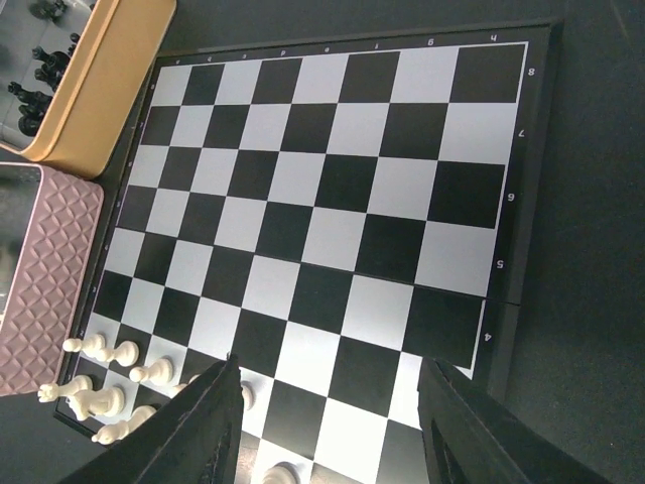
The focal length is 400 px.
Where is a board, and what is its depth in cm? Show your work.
Position in the image: (333, 202)
Endpoints: (276, 463), (339, 40)
Span in pixels = sqrt((339 - 276)^2 + (463 - 40)^2) = 428 px
Actual span ≈ 24.1 cm
Depth = focal length * actual span / span in pixels = 400 * 24.1 / 428 = 22.5 cm
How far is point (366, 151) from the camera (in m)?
0.21
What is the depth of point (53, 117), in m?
0.29
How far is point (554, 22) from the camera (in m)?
0.19
